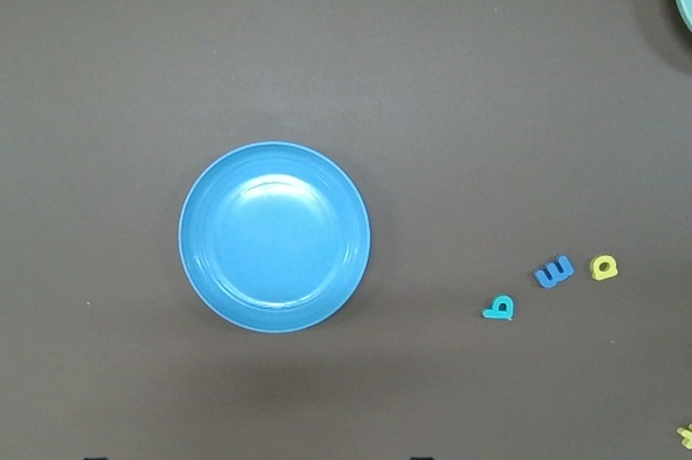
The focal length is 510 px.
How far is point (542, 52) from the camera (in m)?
0.507
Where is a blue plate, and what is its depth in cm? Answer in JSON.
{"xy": [272, 226], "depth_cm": 53.8}
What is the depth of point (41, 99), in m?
0.529
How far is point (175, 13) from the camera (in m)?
0.511
